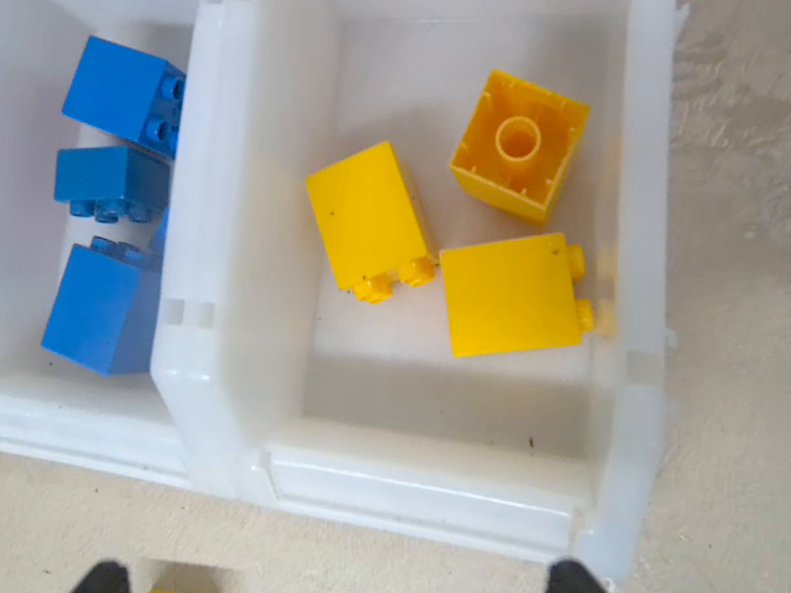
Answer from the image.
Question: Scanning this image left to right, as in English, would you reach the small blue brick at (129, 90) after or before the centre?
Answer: Before

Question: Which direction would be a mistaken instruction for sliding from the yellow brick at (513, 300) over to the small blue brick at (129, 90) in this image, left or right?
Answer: Right

